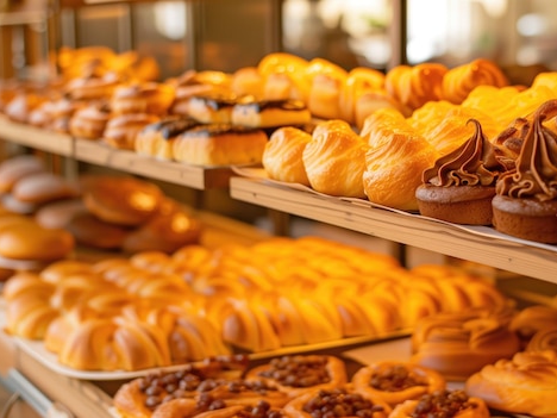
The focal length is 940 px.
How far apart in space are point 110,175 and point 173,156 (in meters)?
2.61

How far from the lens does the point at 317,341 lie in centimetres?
294

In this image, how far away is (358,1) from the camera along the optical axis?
8.03 m

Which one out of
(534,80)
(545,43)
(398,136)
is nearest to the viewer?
(398,136)

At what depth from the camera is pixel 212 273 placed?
3500mm

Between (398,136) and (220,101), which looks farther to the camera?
(220,101)

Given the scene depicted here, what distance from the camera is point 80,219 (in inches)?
179

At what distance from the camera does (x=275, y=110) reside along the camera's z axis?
2.74 metres

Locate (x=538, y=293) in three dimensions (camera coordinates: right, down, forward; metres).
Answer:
(0.91, 0.30, 3.26)

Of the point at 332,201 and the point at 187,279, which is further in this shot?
the point at 187,279

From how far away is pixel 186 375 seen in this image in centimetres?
257

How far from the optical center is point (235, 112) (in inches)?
113

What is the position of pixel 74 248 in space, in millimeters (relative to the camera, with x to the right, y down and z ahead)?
(-979, 189, 4527)

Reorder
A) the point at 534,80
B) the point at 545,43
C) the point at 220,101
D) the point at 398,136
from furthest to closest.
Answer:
the point at 545,43, the point at 220,101, the point at 534,80, the point at 398,136

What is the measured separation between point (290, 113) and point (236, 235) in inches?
78.1

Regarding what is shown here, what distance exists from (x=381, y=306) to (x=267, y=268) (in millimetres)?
607

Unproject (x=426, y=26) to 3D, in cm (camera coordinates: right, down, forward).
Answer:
(129, -159, 812)

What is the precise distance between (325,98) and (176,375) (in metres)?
0.92

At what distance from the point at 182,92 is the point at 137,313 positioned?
84 centimetres

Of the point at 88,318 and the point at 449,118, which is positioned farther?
the point at 88,318

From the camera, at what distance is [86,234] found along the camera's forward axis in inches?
176

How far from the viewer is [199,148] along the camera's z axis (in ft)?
8.70

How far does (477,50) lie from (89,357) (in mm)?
6024
